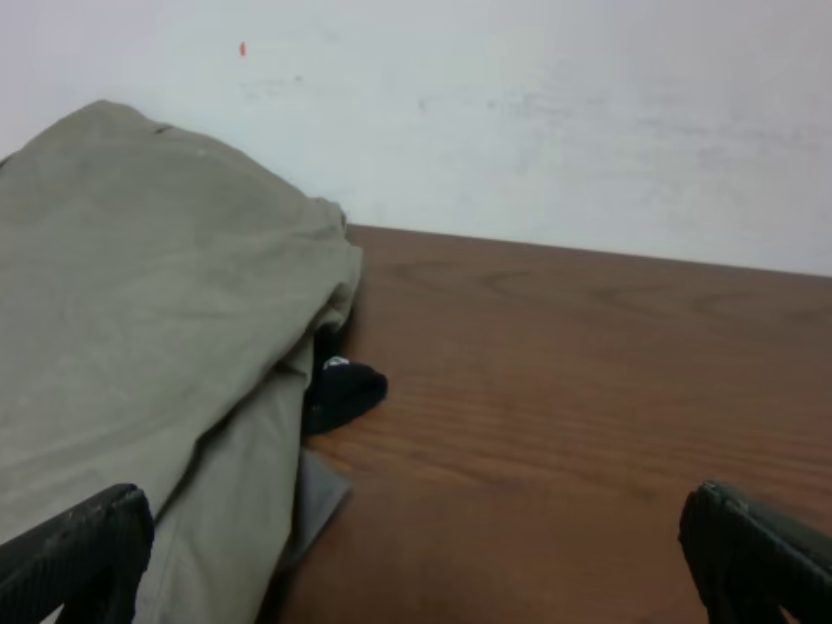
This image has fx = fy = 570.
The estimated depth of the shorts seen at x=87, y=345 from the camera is 266 mm.
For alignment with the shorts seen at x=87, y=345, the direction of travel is left.
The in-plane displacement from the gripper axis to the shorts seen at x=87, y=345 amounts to 159 mm left and 59 mm down.
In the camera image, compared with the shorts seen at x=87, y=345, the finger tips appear lower.
